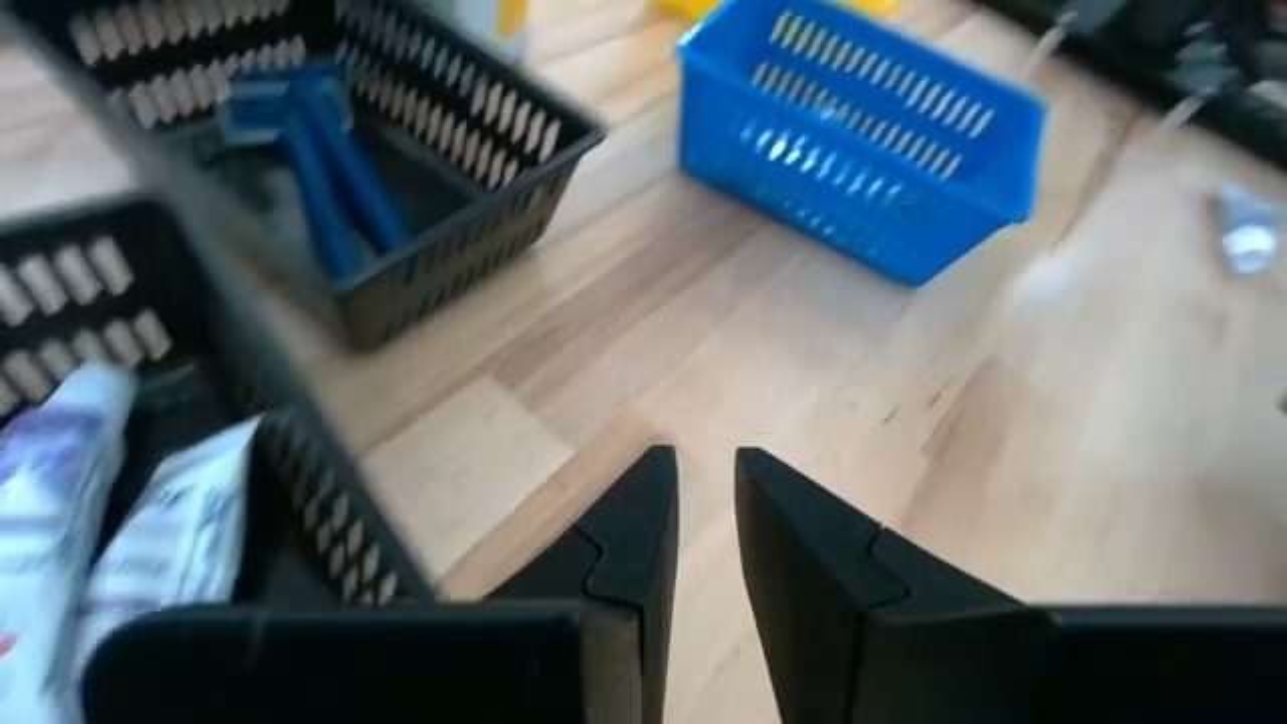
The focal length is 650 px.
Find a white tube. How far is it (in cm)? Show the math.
Pixel: (167, 566)
Edge pixels: (125, 522), (232, 590)
Size in the image = √((232 − 125)² + (590 − 522)²) = 127 px
Physical size ≈ 2.6 cm
Distance = focal length × physical size / size in the image = 650 × 2.6 / 127 = 13.3 cm
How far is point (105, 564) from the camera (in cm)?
13.1
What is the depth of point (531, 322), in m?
0.23
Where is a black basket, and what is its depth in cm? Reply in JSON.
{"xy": [475, 141], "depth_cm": 25.0}
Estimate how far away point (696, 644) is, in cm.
18.2
